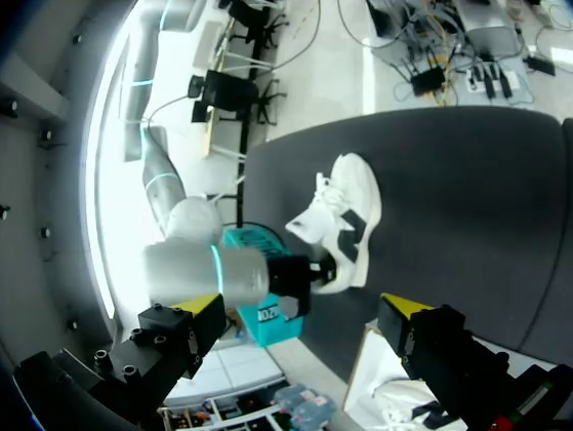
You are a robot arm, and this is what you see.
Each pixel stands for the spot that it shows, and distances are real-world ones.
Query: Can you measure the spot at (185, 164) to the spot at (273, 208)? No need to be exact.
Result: 2.6 metres
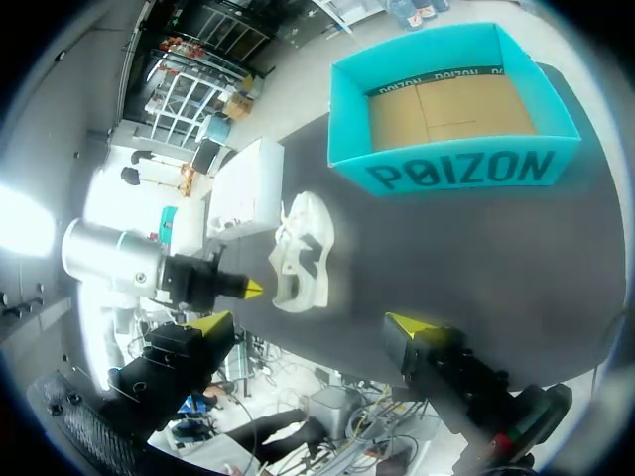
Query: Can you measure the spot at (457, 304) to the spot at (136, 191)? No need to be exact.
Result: 5.0 metres
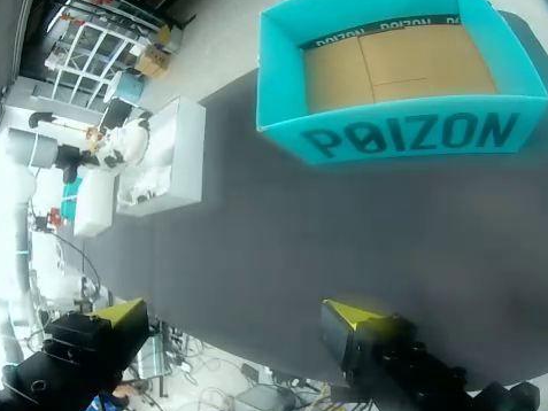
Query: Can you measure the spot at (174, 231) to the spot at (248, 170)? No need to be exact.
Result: 0.3 metres
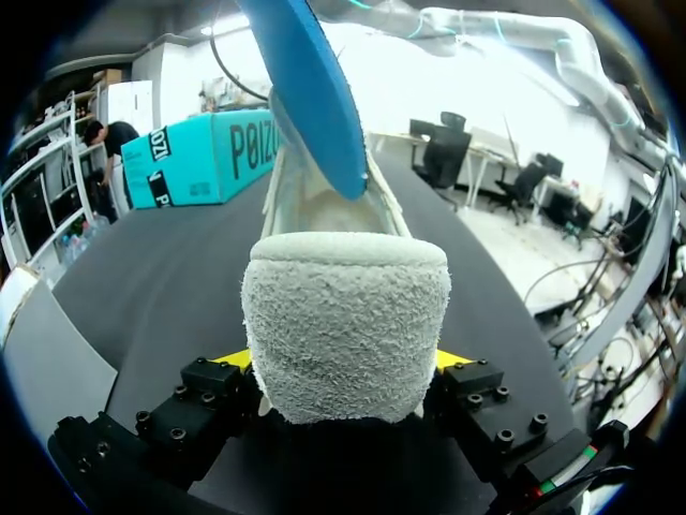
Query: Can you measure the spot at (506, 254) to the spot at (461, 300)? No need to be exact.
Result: 2.1 metres
